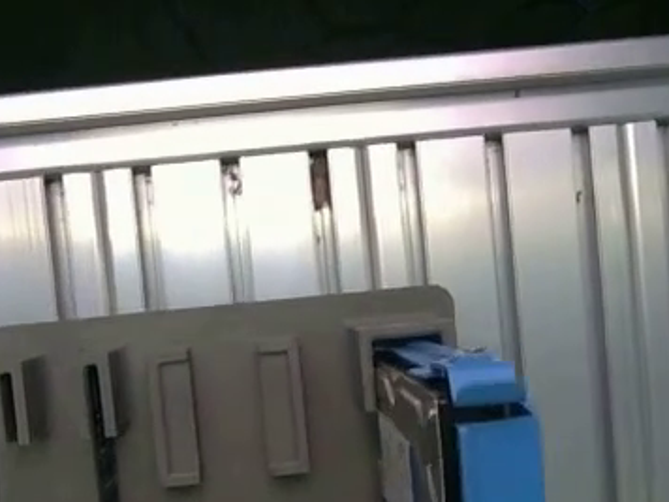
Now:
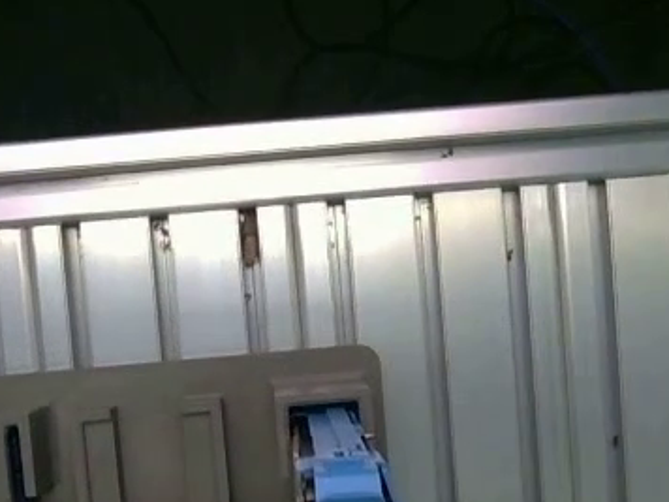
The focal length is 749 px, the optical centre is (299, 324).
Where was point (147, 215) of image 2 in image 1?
[218, 158]
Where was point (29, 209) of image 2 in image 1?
[100, 153]
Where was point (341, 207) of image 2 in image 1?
[410, 150]
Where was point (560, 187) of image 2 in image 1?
[629, 127]
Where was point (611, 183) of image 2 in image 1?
out of view
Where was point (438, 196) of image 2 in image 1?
[508, 137]
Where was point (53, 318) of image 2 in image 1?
[125, 262]
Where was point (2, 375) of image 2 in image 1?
[75, 318]
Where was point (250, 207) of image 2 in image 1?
[321, 150]
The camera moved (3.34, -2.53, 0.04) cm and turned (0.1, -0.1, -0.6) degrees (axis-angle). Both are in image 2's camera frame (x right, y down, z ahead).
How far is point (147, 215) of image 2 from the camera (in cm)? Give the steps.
Match in image 1: (218, 158)
Lens distortion: small
Corrected for the turn = (218, 158) rotated by (-0.1, 0.1, 0.6) degrees = (221, 159)
Parallax in x = 221 - 147 = 74 px
Pixels from centre = 221 - 299 = -78 px
Depth = (focal length · move right - pixels from centre · move ahead) / parallax = (749 · 3.34 - (-78) · 0.04) / 74 = (2501.66 - (-3.12)) / 74 = 2504.78 / 74 = 33.8 cm
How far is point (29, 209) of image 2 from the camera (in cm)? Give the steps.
Match in image 1: (100, 153)
Lens distortion: small
Corrected for the turn = (100, 153) rotated by (-0.1, 0.1, 0.6) degrees = (103, 152)
Parallax in x = 103 - 29 = 74 px
Pixels from centre = 103 - 299 = -196 px
Depth = (focal length · move right - pixels from centre · move ahead) / parallax = (749 · 3.34 - (-196) · 0.04) / 74 = (2501.66 - (-7.84)) / 74 = 2509.5 / 74 = 33.9 cm
